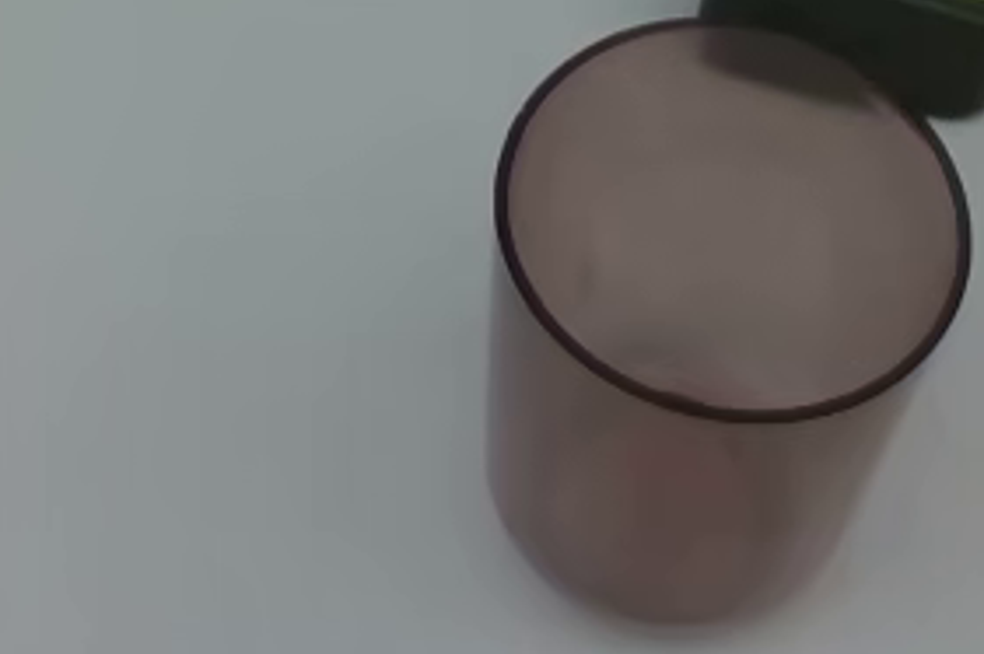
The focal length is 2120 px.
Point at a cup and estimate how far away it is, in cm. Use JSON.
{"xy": [733, 232], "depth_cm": 36.2}
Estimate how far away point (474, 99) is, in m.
0.445
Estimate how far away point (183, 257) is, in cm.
42.1
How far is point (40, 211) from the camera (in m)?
0.426
